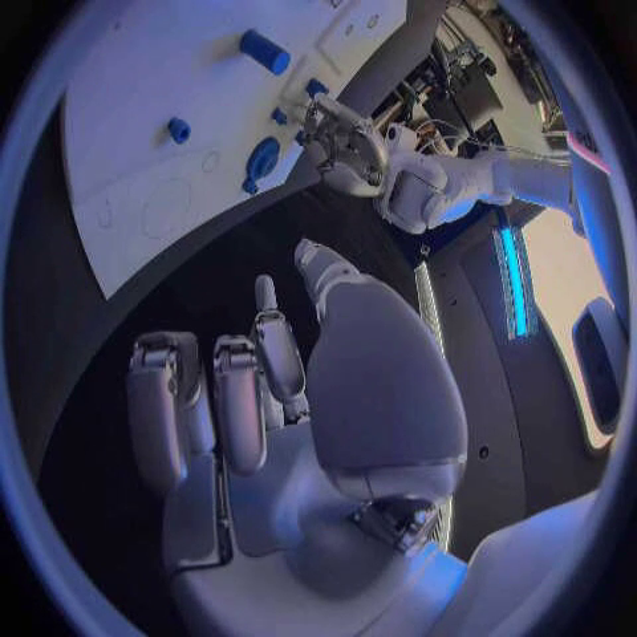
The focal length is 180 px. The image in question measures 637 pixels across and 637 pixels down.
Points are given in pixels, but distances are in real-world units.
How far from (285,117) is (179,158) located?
0.459ft

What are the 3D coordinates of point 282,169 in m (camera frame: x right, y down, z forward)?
(-0.066, -0.247, 0.321)

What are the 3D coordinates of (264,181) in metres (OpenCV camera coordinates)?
(-0.094, -0.211, 0.300)

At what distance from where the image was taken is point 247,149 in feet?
0.61

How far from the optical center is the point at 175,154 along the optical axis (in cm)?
10.2

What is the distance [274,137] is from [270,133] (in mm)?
12

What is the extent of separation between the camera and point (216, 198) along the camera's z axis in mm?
210

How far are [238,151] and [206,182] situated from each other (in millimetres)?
51

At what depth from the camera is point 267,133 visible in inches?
7.60

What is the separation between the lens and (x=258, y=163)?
0.21 metres

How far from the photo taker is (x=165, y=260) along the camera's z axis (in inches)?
7.80

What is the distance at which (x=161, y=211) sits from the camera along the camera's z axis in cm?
13.1

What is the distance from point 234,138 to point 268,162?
7.8 cm

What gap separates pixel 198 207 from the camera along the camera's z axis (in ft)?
0.61

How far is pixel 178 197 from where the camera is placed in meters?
0.14

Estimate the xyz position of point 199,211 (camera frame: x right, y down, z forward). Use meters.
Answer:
(-0.152, -0.113, 0.195)
